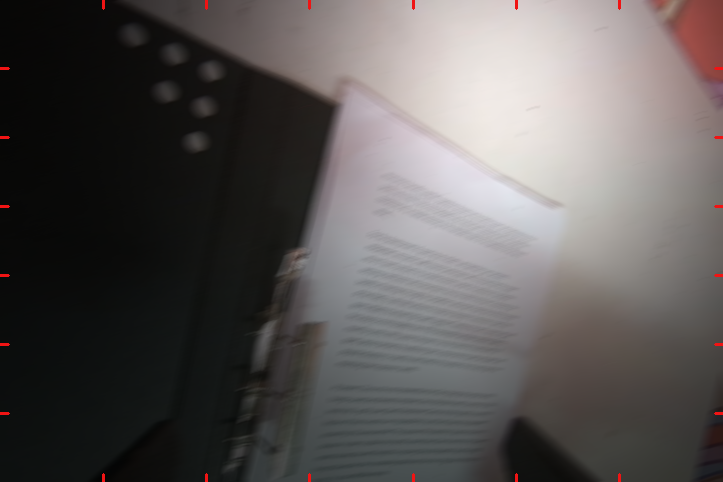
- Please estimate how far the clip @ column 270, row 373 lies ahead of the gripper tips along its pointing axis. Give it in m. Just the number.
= 0.062
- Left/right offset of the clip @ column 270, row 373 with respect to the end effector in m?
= left 0.031
